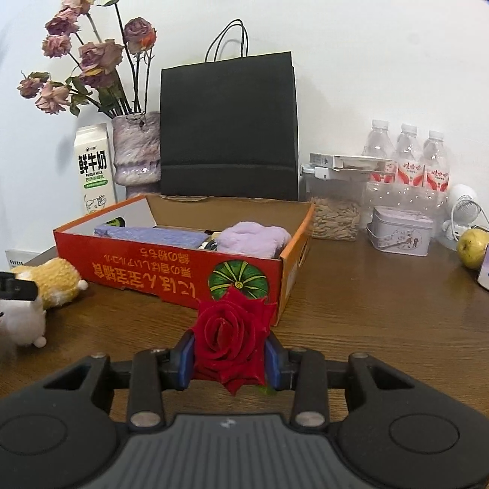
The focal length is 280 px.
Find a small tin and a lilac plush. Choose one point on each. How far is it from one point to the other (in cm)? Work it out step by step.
Small tin: pixel (396, 230), depth ≈ 39.2 cm
Lilac plush: pixel (246, 238), depth ≈ 25.2 cm
Difference across the image ≈ 25.8 cm
Depth difference = 39.2 - 25.2 = 14.0 cm
Total distance = √(difference across the image² + depth difference²) = √(25.8² + 14.0²) = 29.4 cm
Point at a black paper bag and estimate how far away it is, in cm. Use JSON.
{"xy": [229, 116], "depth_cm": 42.1}
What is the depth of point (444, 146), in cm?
39.5
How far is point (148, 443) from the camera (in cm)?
4.7
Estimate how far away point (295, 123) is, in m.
0.389
